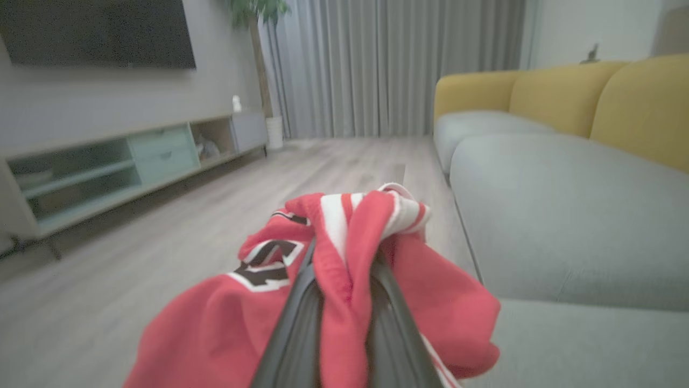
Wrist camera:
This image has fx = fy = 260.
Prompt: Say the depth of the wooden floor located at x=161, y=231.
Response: about 1.39 metres

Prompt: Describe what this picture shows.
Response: A gripper holds up a red garment with white stripes in a living room with a sofa, a low cabinet, a wall-mounted screen, a plant and long grey curtains.

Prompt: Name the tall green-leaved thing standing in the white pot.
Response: A potted plant

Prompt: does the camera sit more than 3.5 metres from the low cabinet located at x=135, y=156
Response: no

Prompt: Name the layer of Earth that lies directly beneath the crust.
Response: The mantle

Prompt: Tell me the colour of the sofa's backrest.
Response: Yellow

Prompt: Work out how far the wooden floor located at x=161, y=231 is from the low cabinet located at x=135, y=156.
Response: about 0.50 metres

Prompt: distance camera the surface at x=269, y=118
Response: about 2.97 metres

